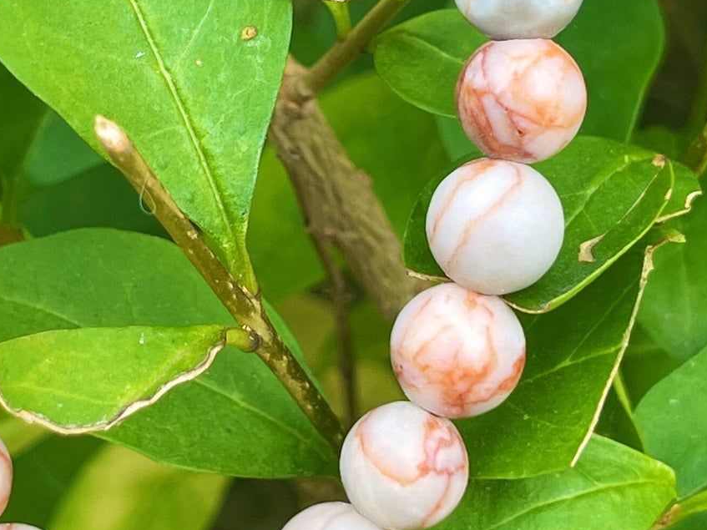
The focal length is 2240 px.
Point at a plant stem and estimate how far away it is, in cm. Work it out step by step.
Pixel: (219, 280)
Edge pixels: (98, 118), (341, 440)
Span in the image = √((341 − 98)² + (440 − 118)²) = 403 px
True span ≈ 2.3 cm
Distance = focal length × true span / span in the image = 2240 × 2.3 / 403 = 12.8 cm
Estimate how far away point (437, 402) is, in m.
0.129
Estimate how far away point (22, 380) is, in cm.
12.3
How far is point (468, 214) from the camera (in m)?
0.128
